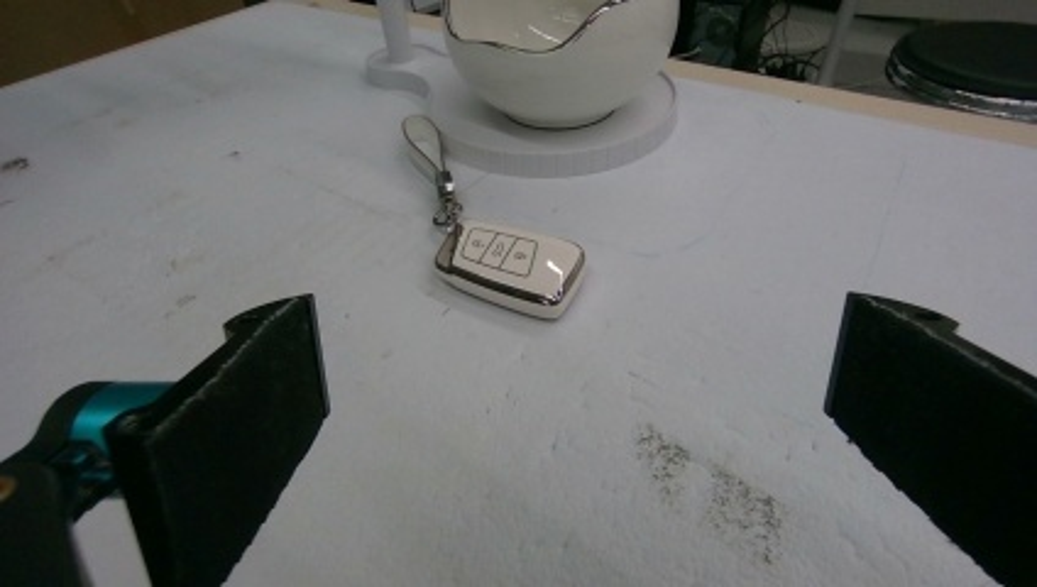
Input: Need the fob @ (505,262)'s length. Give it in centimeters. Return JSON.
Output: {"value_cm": 6.5}
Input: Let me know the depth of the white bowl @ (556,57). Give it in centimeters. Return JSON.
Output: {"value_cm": 26.2}
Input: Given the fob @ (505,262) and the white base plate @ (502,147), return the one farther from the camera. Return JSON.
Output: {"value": "white base plate"}
